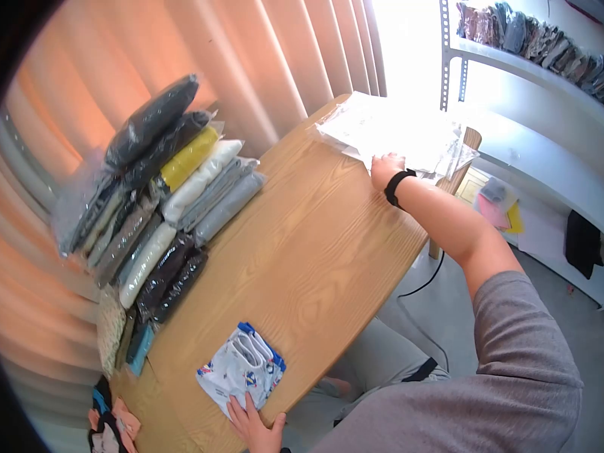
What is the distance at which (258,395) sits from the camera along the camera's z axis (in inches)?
13.79

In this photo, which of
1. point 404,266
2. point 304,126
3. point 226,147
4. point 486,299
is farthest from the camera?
point 304,126

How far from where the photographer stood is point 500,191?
3.129 ft

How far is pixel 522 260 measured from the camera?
2.868 ft

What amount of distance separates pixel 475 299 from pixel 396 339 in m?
0.378

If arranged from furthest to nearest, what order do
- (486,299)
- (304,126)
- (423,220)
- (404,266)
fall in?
1. (304,126)
2. (404,266)
3. (423,220)
4. (486,299)

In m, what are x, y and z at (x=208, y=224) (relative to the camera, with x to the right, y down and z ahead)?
(-0.252, -0.007, 0.592)

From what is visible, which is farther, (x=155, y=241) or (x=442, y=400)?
(x=155, y=241)

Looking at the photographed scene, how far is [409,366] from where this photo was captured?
44.9 centimetres

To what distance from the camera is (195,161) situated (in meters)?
0.505

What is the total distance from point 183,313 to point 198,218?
0.254 m

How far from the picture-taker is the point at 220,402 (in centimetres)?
36.5

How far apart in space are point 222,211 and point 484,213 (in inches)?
48.14

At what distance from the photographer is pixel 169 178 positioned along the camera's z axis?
1.553 feet

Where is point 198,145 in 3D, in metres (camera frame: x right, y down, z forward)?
(-0.250, -0.192, 0.489)

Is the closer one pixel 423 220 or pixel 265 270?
pixel 423 220

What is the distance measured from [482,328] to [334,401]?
0.589 metres

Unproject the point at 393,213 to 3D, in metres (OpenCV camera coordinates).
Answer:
(0.202, -0.029, 0.485)

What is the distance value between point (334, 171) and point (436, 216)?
0.349 metres

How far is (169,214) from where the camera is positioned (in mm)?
485

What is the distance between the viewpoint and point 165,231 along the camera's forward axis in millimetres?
492

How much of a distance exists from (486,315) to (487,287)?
3.3cm

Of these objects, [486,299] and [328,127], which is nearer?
[486,299]
